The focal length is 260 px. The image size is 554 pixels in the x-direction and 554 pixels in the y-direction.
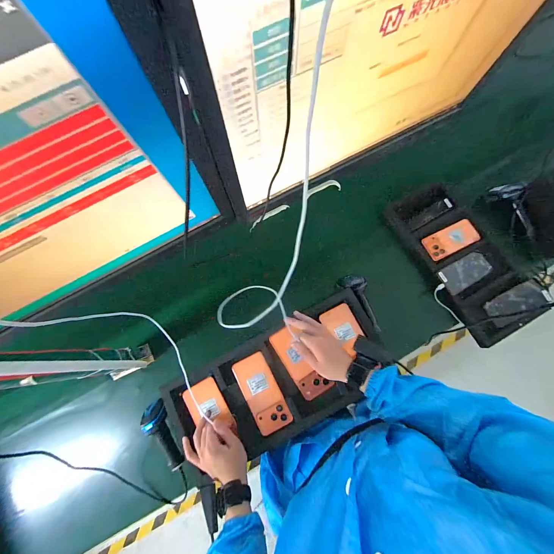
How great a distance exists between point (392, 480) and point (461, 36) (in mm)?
451

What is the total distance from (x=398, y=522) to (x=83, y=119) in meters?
0.397

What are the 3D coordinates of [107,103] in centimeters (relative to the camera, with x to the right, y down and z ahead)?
(-9.1, -9.3, 14.0)

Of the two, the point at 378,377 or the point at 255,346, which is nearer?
the point at 378,377

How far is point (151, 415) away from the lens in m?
0.635

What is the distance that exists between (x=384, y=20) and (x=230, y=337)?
1.821 ft

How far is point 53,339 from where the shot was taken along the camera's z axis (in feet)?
1.728

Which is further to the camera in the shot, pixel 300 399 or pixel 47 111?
pixel 300 399

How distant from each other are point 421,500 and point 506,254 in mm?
767

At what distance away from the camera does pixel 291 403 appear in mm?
566

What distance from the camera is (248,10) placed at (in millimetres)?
139

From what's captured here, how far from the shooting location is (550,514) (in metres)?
0.204

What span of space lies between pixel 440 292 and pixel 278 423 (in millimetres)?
556

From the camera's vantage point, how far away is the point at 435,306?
723 millimetres

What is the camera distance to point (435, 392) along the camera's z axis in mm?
396

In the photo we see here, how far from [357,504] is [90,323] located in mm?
628

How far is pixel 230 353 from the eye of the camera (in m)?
0.597

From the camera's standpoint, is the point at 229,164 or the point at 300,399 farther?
the point at 300,399

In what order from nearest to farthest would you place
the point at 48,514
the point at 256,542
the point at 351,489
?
the point at 351,489 < the point at 256,542 < the point at 48,514

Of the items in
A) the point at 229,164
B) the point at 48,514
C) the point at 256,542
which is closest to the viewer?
the point at 229,164

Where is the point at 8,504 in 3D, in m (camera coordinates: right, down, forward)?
(-0.681, 0.578, 0.662)

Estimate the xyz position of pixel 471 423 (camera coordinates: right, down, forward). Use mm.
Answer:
(257, 194, 345)

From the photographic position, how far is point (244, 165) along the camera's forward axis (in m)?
0.257
